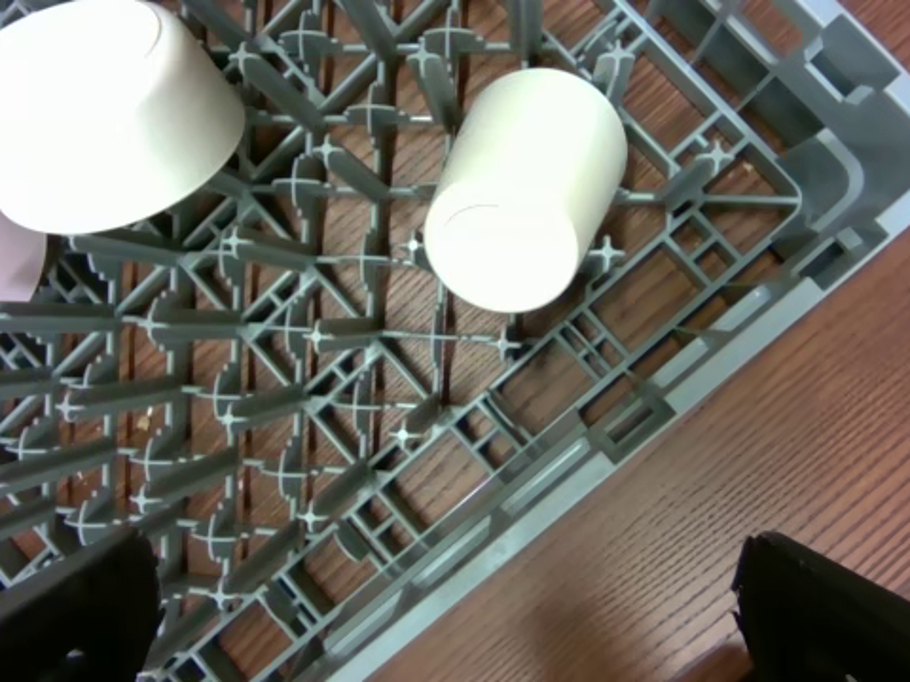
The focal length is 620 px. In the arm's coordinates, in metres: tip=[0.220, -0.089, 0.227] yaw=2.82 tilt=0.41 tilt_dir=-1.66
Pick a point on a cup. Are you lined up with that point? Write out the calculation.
Cup: at (531, 179)
Spot straight below the gripper: (494, 391)
Gap right in the picture: about 0.016 m
Gap up in the picture: about 0.085 m
Picture right, in the arm's axes = (cos(yaw), sin(yaw)) = (cos(2.82), sin(2.82)) = (-0.949, 0.316)
Picture up, in the arm's axes = (-sin(yaw), cos(yaw)) = (-0.316, -0.949)
Move = gap right * picture right + gap up * picture up = 0.016 * (-0.949, 0.316) + 0.085 * (-0.316, -0.949) = (-0.042, -0.076) m
New position = tip + move = (0.220, -0.089) + (-0.042, -0.076) = (0.178, -0.165) m
Length of the move = sqrt((-0.042)^2 + (-0.076)^2) = 0.087 m
Lined up (within 0.02 m)? 0.087 >= 0.02, so no
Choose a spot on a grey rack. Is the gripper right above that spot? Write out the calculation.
Grey rack: at (814, 141)
Spot straight below the gripper: (494, 391)
Gap right in the picture: about 0.136 m
Gap up in the picture: about 0.113 m
Picture right, in the arm's axes = (cos(yaw), sin(yaw)) = (cos(2.82), sin(2.82)) = (-0.949, 0.316)
Picture up, in the arm's axes = (-sin(yaw), cos(yaw)) = (-0.316, -0.949)
Move = gap right * picture right + gap up * picture up = 0.136 * (-0.949, 0.316) + 0.113 * (-0.316, -0.949) = (-0.165, -0.064) m
New position = tip + move = (0.220, -0.089) + (-0.165, -0.064) = (0.055, -0.153) m
Length of the move = sqrt((-0.165)^2 + (-0.064)^2) = 0.177 m
Lined up (within 0.02 m)? 0.177 >= 0.02, so no
